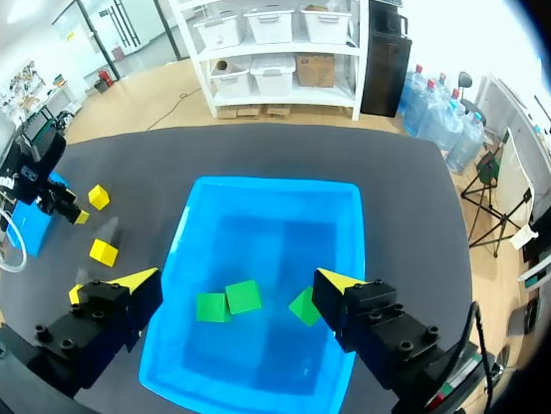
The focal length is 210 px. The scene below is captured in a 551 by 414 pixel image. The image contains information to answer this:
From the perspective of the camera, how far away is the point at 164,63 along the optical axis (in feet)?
8.493

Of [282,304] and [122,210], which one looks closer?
[282,304]

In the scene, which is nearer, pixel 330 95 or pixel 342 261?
pixel 342 261

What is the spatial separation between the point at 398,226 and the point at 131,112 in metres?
2.681

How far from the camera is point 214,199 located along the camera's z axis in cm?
23.4

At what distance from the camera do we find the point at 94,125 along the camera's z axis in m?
1.936

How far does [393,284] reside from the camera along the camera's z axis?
21.0 centimetres

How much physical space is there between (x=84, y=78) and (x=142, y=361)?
527.6 cm

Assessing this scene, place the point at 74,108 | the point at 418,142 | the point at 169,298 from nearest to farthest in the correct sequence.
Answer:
the point at 169,298
the point at 418,142
the point at 74,108

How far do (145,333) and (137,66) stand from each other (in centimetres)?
419.0

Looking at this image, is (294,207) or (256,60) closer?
(294,207)

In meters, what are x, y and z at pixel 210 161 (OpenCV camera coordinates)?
(-0.104, -0.075, 0.326)

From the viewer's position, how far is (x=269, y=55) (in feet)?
4.014

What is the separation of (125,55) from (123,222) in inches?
161.58

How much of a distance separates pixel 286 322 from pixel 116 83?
15.142 ft

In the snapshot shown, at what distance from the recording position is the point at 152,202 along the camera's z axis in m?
0.296

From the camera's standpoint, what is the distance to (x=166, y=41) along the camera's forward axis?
2229mm

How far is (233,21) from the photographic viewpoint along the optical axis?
2.887ft

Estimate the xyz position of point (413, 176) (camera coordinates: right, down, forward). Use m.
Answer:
(0.223, -0.045, 0.281)

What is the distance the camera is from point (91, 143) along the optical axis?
0.428 meters

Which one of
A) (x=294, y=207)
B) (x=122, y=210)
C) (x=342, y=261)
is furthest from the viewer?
(x=122, y=210)

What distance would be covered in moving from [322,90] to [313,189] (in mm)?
1445

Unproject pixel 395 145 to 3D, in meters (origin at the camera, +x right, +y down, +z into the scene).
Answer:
(0.212, -0.103, 0.314)
